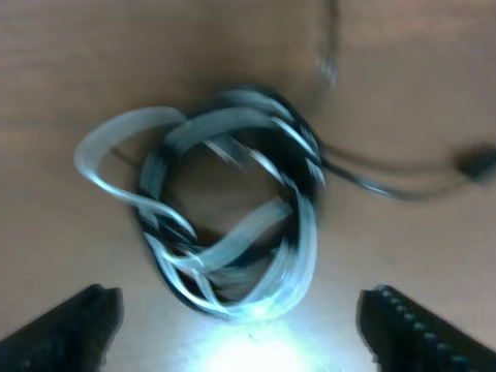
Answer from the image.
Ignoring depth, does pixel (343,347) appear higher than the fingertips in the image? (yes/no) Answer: no
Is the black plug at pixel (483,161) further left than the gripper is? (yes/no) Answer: no
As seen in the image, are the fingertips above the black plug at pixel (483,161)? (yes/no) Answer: no
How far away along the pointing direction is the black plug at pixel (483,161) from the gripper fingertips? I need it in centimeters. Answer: 12.6
